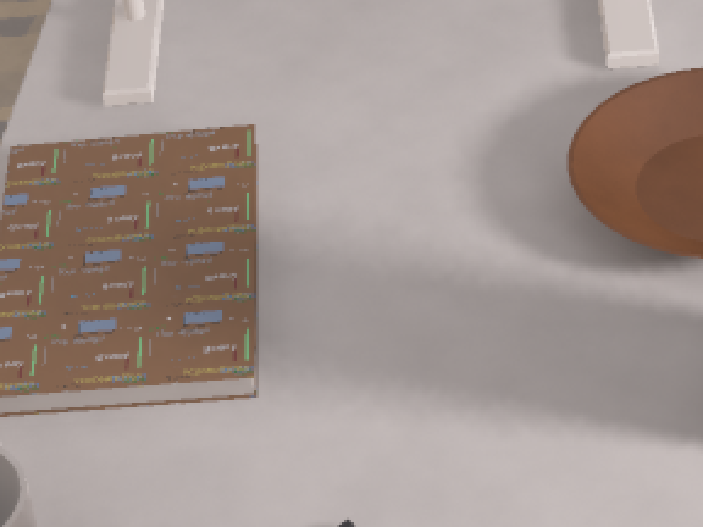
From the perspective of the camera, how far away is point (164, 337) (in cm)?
129.5

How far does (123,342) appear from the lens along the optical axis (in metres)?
1.295

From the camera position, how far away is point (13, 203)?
1393 millimetres

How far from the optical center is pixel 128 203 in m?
1.383

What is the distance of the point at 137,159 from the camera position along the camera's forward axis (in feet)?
4.636

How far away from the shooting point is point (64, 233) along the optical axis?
136.9cm

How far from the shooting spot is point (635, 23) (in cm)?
147.5
